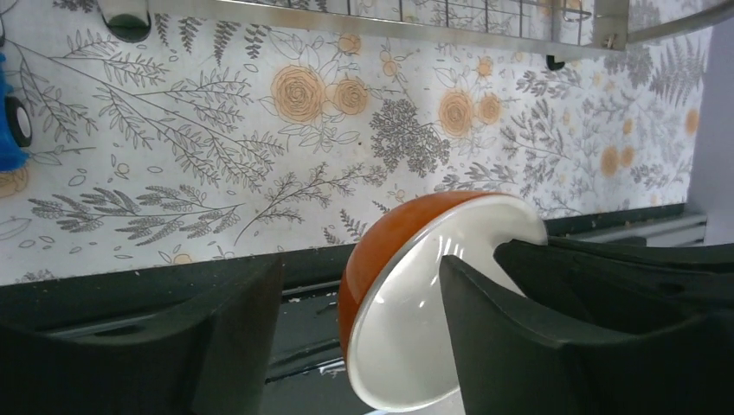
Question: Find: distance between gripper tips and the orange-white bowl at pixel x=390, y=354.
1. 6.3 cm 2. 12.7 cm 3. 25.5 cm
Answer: 1. 6.3 cm

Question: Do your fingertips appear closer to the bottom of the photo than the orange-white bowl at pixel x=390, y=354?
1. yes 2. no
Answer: 2. no

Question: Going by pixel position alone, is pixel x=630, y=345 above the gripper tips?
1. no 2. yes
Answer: 1. no

